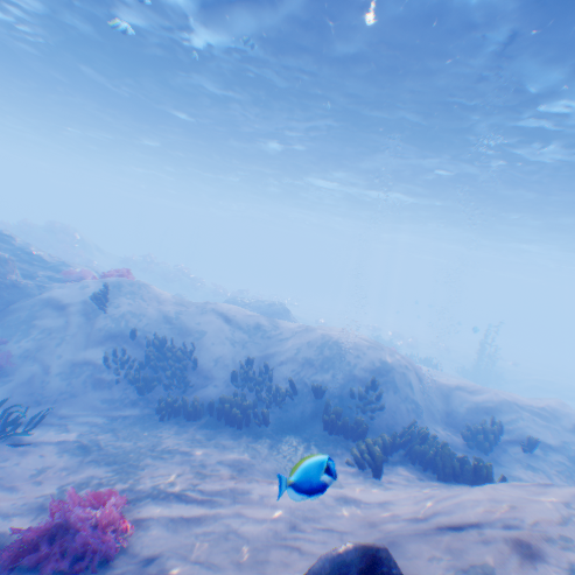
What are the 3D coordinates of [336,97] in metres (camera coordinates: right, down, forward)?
(2.12, -8.27, 16.28)

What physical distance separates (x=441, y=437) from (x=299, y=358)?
4.67 metres

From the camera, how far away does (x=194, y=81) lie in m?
17.7

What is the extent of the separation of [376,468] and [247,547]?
368cm

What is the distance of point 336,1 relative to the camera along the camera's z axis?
1056 centimetres

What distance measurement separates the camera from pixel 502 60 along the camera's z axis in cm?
1153

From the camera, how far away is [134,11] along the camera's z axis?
1308 centimetres

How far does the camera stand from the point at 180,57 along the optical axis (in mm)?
15735

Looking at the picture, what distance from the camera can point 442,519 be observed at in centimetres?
500

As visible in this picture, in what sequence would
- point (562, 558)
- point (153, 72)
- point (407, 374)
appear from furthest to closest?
point (153, 72), point (407, 374), point (562, 558)

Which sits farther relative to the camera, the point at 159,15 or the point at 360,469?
the point at 159,15

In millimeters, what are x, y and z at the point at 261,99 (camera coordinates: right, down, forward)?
(-1263, -9131, 18166)

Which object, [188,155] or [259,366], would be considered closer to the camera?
[259,366]

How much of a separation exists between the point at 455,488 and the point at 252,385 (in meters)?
6.03

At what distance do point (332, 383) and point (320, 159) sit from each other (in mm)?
18872

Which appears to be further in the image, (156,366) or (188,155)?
(188,155)

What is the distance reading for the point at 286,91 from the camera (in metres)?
16.8

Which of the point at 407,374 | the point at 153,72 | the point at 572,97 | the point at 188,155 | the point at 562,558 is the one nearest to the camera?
the point at 562,558

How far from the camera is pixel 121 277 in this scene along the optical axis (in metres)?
14.5

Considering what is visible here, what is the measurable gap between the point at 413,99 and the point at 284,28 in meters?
5.97

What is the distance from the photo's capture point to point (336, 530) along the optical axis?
533 centimetres

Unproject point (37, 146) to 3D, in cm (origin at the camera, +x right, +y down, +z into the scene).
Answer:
(-3069, -1732, 4571)

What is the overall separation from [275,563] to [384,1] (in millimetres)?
12775
